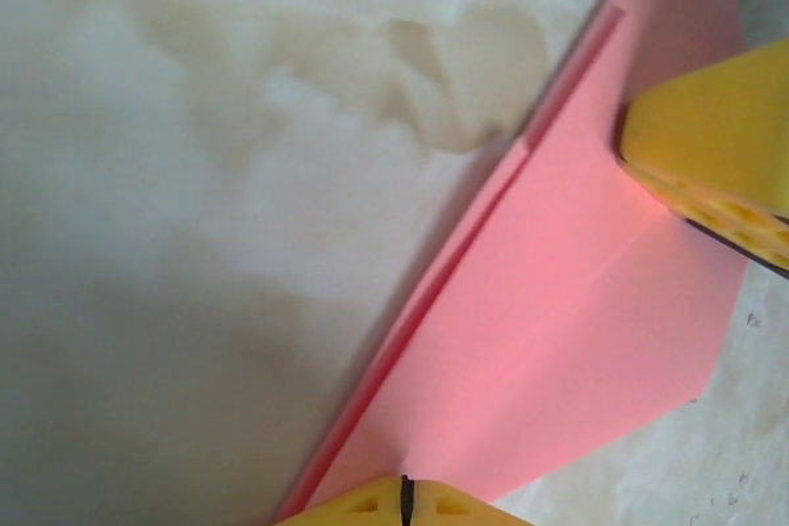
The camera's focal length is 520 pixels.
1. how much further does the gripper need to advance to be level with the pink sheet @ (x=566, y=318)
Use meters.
0.038 meters
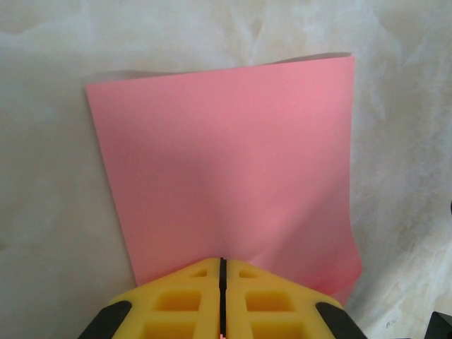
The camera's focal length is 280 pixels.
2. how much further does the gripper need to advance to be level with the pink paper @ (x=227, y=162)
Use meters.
0.011 meters
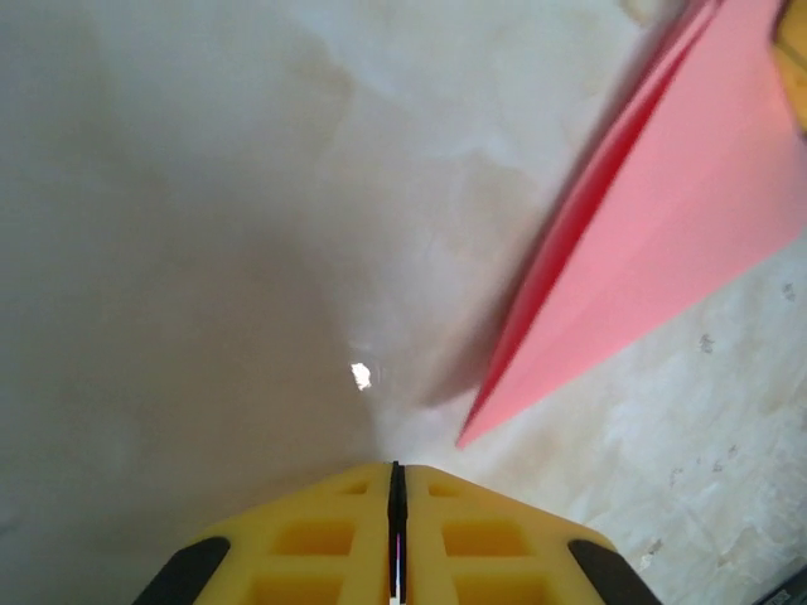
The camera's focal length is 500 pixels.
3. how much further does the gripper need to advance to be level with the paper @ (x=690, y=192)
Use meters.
0.054 meters
